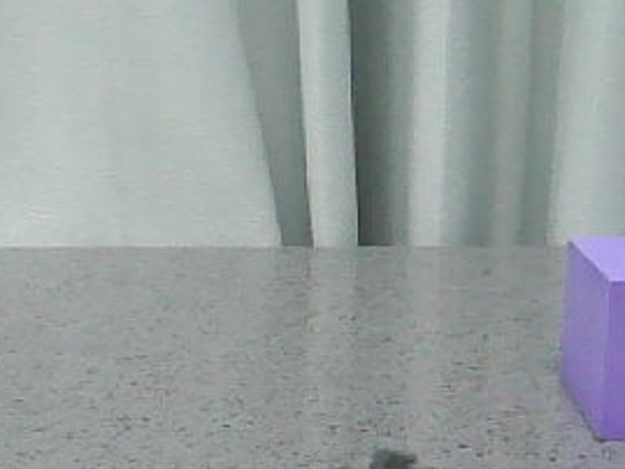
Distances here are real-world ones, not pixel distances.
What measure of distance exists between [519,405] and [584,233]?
0.260 metres

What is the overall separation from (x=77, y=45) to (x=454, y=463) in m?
0.364

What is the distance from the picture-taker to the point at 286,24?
660 mm

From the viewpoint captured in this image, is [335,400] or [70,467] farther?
[335,400]

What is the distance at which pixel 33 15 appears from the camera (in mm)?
641

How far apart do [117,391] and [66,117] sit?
247 millimetres

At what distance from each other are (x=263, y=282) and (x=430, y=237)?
0.127 meters

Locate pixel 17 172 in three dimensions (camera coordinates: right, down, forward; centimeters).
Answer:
(-16.9, -3.5, 66.4)

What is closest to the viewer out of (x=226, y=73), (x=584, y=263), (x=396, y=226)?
(x=584, y=263)

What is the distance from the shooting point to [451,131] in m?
0.660

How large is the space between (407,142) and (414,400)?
26.8 centimetres

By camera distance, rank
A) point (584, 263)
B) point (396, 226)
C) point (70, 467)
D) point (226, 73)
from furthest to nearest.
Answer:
point (396, 226) > point (226, 73) > point (584, 263) > point (70, 467)

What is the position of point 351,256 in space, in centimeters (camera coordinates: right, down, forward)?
(2.2, 1.3, 64.2)

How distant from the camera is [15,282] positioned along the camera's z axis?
60.1 centimetres

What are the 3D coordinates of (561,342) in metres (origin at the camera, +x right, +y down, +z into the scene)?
(0.102, 0.044, 0.461)

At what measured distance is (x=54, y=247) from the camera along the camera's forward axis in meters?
0.668

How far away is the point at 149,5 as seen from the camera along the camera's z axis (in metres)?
0.637

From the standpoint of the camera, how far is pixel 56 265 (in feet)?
2.065

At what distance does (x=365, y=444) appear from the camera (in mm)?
400

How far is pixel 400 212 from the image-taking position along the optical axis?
27.17 inches

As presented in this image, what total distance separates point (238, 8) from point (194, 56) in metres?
0.037

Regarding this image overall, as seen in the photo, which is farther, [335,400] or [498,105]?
[498,105]

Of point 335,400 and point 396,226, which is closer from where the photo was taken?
point 335,400
